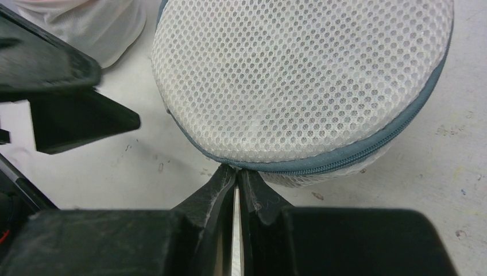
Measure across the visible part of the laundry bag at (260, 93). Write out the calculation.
Actual size ≈ 13.6 cm
Endpoints: (161, 93), (431, 93)
Size in the image = 431 − 161 = 270 px
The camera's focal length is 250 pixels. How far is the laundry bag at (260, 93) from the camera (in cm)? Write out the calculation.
Depth = focal length × actual size ÷ size in the image = 250 × 13.6 ÷ 270 = 12.6 cm
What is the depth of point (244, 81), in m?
0.137
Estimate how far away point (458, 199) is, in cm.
18.8
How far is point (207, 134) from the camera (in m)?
0.130
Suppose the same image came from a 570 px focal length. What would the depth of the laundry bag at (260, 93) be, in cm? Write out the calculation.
Depth = focal length × actual size ÷ size in the image = 570 × 13.6 ÷ 270 = 28.7 cm
